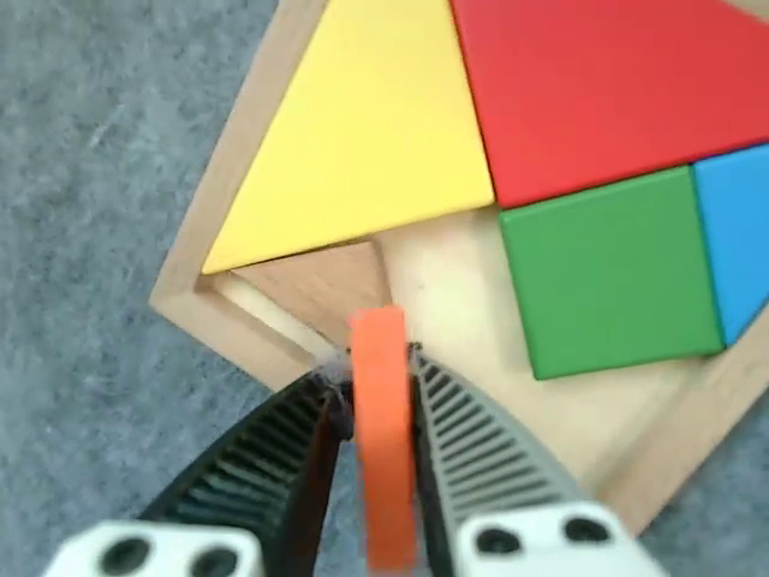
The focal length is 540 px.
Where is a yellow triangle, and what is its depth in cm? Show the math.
Location: (373, 147)
Opposite edges: (306, 51), (350, 239)
Span in the image = √((350 − 306)² + (239 − 51)²) = 193 px
Actual span ≈ 3.8 cm
Distance from the camera = focal length × actual span / span in the image = 540 × 3.8 / 193 = 10.6 cm
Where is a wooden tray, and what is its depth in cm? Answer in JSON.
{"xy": [631, 429], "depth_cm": 11.3}
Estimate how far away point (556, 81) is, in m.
0.099
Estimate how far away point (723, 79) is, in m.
0.093
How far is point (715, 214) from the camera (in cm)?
9.7
